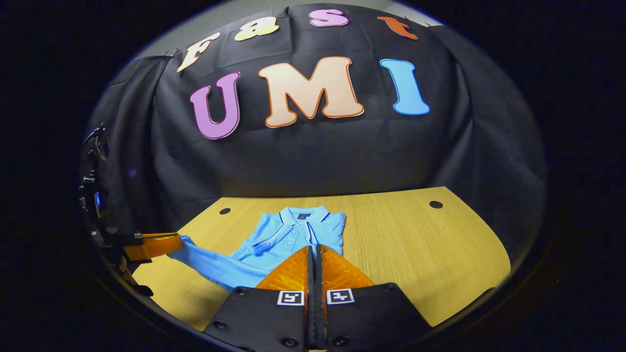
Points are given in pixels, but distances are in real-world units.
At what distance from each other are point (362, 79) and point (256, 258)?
0.729m

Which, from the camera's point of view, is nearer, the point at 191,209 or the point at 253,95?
the point at 253,95

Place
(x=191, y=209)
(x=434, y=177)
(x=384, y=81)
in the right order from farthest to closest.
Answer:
(x=191, y=209) → (x=434, y=177) → (x=384, y=81)

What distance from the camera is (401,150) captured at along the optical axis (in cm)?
51.6

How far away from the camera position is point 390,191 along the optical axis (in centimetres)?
60.1

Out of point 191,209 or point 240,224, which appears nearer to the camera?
point 240,224

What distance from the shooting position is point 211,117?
19.08 inches

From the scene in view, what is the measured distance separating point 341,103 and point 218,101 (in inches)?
18.93

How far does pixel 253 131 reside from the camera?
54.0cm

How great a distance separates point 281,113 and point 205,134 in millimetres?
340

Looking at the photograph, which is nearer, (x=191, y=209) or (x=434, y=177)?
(x=434, y=177)

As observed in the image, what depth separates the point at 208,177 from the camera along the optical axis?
621 millimetres

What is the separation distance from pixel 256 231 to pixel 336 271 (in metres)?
0.417

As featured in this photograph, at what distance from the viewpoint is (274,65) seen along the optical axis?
0.421 metres

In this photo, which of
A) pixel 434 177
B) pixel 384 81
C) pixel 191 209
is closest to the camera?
pixel 384 81

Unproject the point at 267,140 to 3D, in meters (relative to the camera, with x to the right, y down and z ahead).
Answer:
(-0.173, -0.170, 0.556)

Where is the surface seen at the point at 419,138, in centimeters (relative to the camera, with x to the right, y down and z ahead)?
(41.8, -18.7, 48.4)

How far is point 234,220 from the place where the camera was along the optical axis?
20.91 inches

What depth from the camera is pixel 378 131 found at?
50.0 centimetres

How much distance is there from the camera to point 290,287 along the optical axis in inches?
2.89

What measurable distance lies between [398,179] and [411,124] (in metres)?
0.255

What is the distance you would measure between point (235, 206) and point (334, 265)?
2.130 ft

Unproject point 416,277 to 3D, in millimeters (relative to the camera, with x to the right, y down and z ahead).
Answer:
(222, 238, 211)
